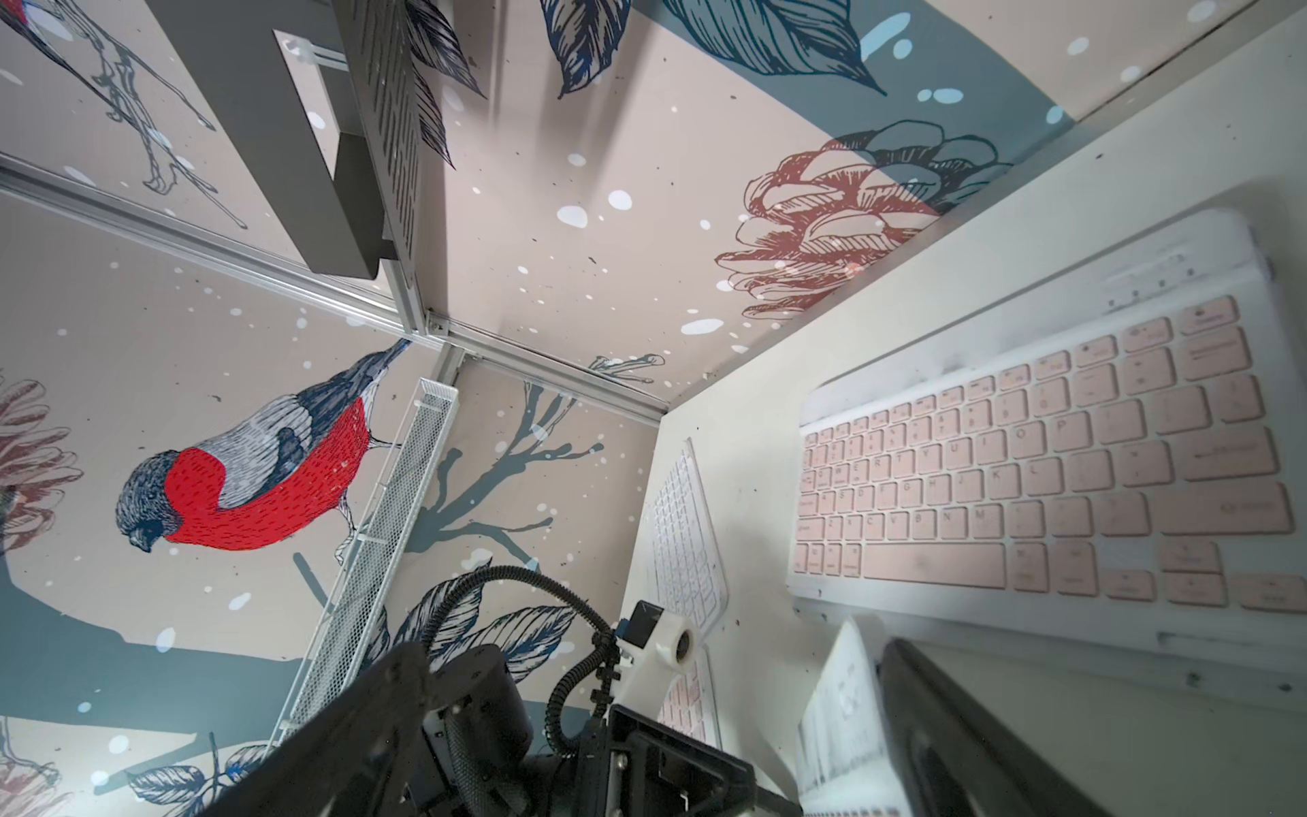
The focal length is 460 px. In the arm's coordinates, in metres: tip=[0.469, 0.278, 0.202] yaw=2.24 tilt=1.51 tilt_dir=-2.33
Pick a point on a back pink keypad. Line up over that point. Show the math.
Back pink keypad: pixel (1032, 459)
Spot straight below the gripper: (1199, 806)
Offset right in the picture ≈ 0.032 m (measured in the arm's xy plane; from this camera angle, the point appears left of the landing spot)
Offset up in the picture ≈ 0.108 m
Picture right, in the arm's axes = (cos(yaw), sin(yaw)) = (cos(2.24), sin(2.24)) = (-0.620, 0.784)
Picture up, in the arm's axes = (-sin(yaw), cos(yaw)) = (-0.784, -0.620)
Move = offset right × picture right + offset up × picture up = 0.032 × (-0.620, 0.784) + 0.108 × (-0.784, -0.620) = (-0.105, -0.042) m
Target = tip + move = (0.469, 0.278) + (-0.105, -0.042) = (0.364, 0.236) m
Distance to move = √((-0.105)² + (-0.042)²) = 0.113 m
Lined up to begin with (within 0.02 m)? 0.113 ≥ 0.02, so no
